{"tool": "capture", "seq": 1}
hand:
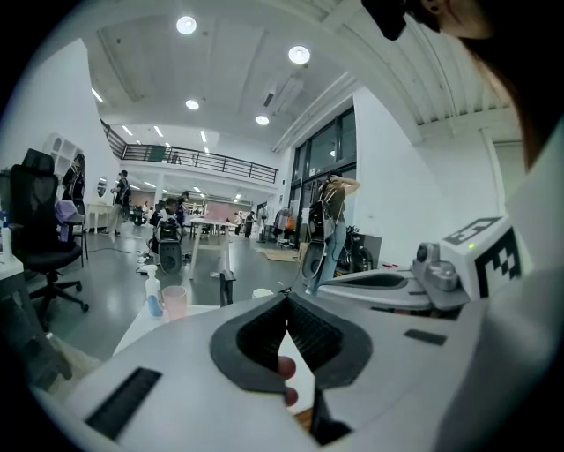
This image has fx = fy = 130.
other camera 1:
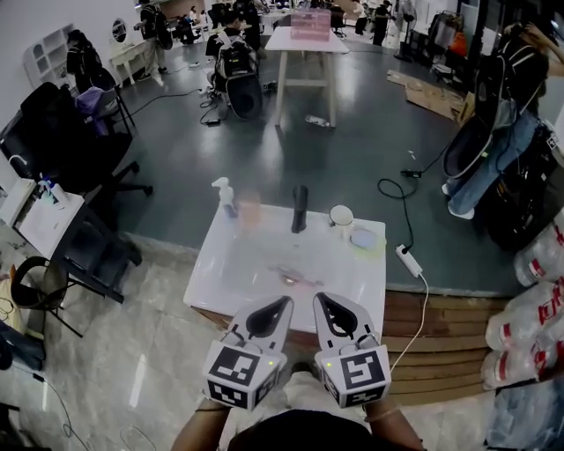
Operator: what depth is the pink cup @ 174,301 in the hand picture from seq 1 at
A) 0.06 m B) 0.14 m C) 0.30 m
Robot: C) 0.30 m
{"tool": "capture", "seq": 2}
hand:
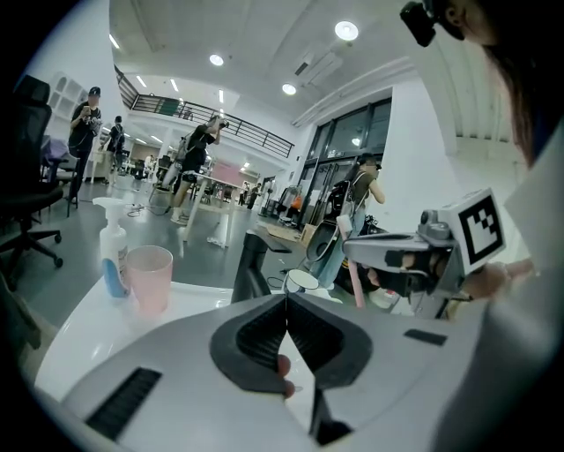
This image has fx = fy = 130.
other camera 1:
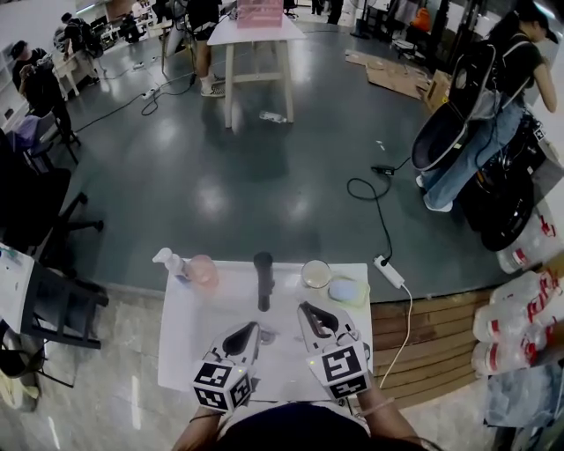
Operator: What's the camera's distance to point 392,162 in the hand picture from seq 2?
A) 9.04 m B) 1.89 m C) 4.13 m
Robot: B) 1.89 m
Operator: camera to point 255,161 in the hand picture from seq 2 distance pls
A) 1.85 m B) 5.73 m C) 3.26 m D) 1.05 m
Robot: B) 5.73 m
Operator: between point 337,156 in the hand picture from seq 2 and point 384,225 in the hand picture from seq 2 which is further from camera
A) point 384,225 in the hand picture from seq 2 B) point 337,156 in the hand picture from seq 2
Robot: B) point 337,156 in the hand picture from seq 2
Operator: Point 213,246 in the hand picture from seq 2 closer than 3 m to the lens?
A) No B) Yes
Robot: B) Yes
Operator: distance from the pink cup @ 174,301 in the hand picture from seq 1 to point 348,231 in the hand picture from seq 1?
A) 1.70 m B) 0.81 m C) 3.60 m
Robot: A) 1.70 m
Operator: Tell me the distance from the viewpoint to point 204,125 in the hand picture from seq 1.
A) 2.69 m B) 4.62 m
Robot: B) 4.62 m
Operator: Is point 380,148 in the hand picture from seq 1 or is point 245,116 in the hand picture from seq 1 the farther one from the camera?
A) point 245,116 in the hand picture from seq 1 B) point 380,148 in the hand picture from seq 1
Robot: A) point 245,116 in the hand picture from seq 1
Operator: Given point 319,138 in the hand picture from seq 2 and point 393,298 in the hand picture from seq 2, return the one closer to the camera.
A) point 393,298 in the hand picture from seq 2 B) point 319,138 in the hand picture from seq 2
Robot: A) point 393,298 in the hand picture from seq 2
